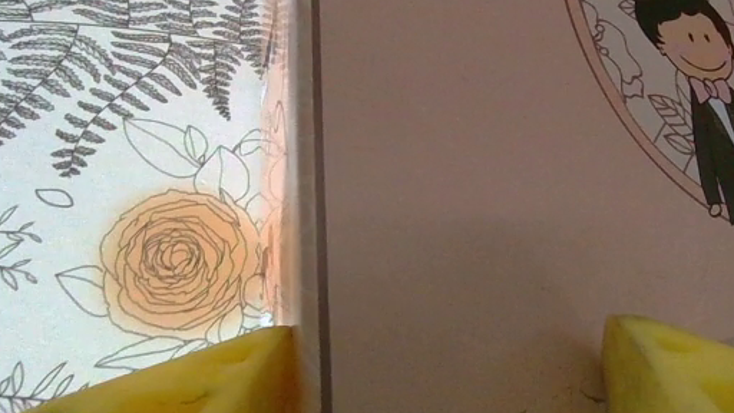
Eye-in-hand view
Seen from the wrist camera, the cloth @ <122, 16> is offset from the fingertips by 10 centimeters to the left.
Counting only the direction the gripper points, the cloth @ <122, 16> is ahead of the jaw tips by 11 centimeters.
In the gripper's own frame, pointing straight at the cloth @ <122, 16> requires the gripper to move up.
